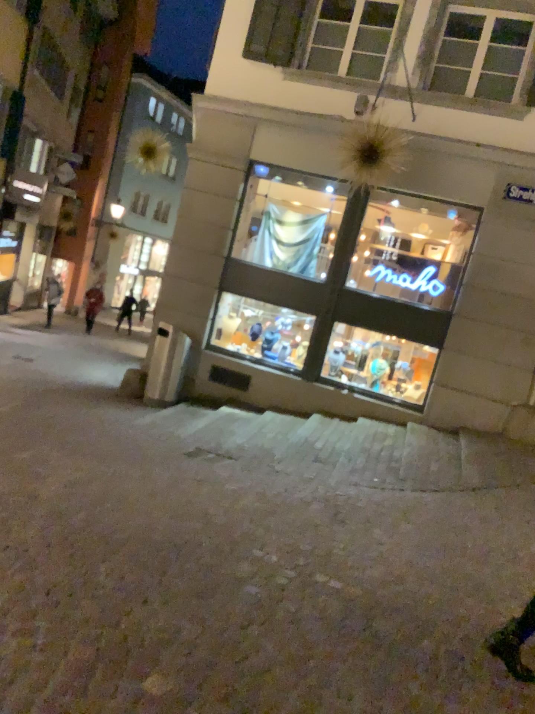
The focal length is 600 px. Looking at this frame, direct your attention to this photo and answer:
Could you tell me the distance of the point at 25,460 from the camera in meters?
4.45

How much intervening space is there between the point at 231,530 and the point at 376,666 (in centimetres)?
150

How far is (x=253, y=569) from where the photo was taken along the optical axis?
10.7 ft

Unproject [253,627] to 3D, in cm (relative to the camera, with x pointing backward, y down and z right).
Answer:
(-261, 121, -6)

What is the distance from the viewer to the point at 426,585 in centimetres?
339

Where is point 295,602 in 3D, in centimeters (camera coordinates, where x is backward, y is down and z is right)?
(-292, 123, 14)

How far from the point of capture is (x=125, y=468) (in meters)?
4.77

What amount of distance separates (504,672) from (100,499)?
2568 mm

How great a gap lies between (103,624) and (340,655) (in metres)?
0.99

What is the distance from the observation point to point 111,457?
197 inches

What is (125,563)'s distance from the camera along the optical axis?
10.0 ft

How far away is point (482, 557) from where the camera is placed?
3980 mm

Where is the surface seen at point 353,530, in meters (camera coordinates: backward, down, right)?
(-4.18, 1.26, 0.61)

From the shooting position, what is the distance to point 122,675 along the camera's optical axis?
2.14 m

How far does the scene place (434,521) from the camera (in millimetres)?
4621
